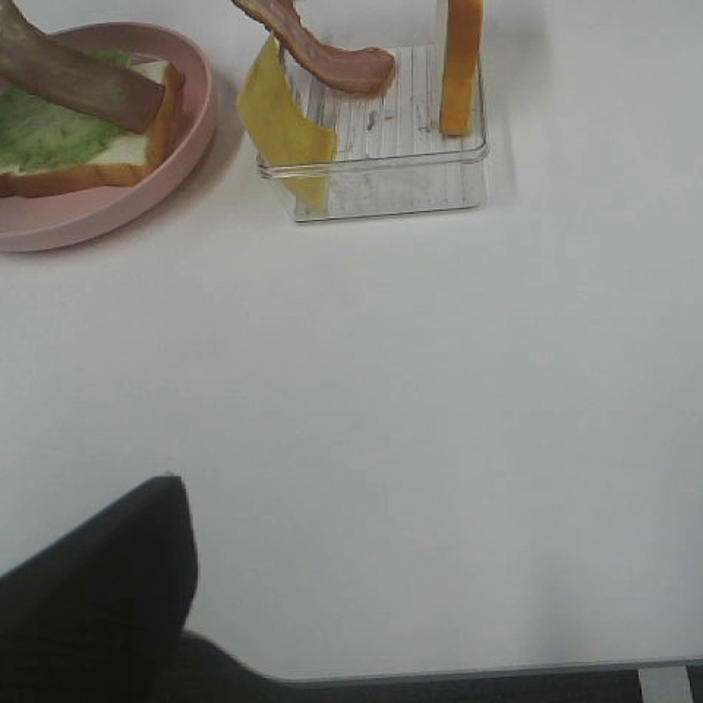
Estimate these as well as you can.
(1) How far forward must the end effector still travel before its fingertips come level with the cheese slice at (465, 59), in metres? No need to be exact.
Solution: 0.36 m
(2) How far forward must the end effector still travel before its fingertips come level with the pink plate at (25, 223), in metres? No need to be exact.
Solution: 0.36 m
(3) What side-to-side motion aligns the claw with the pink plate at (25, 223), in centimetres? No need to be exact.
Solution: 26 cm to the left
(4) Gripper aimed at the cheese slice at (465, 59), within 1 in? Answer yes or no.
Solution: no
